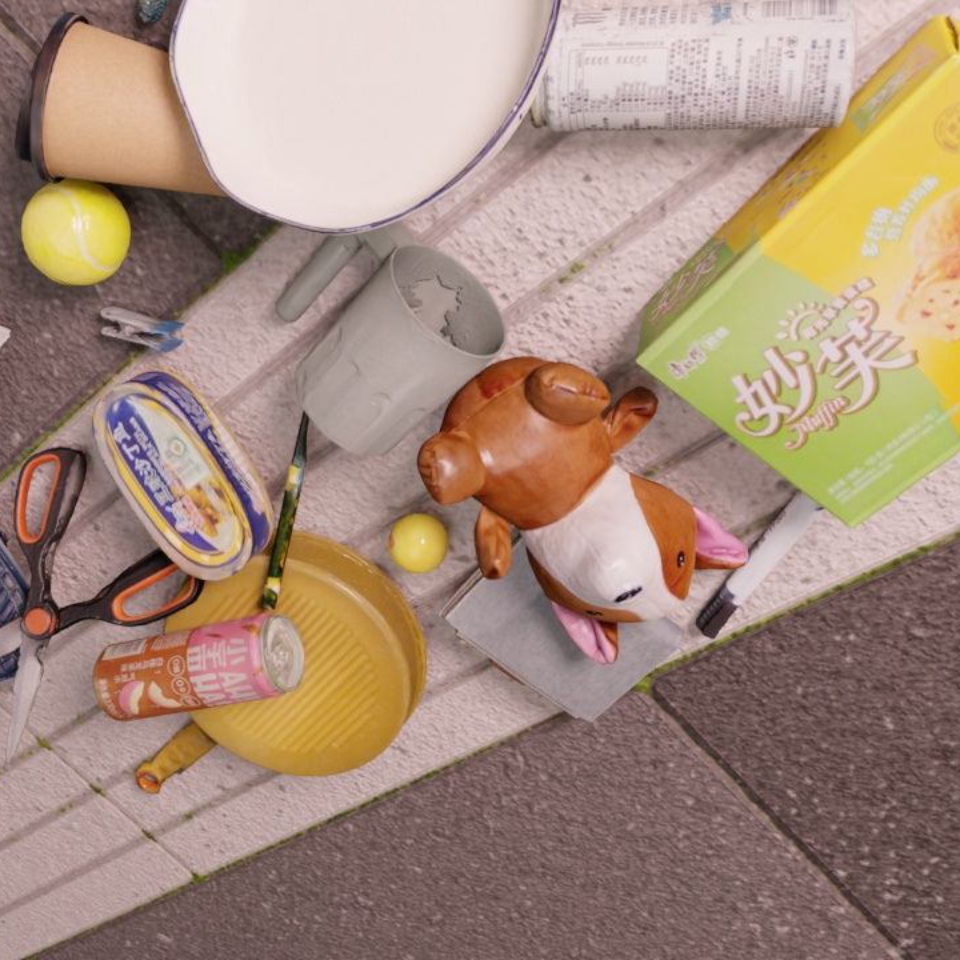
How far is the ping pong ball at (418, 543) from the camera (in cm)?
81.7
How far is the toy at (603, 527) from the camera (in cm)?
72.2
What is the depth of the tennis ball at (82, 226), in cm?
74.8
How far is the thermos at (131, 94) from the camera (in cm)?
68.3
